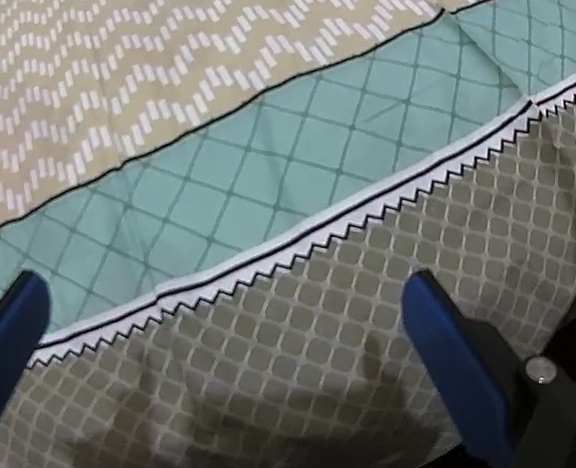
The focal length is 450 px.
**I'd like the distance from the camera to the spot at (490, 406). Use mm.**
76

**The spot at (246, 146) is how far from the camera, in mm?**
236

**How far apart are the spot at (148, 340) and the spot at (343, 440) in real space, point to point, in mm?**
104

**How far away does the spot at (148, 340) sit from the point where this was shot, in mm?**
204

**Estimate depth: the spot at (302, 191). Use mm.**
224

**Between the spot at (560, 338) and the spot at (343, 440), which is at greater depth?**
spot at (560, 338)

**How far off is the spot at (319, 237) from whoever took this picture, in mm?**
215

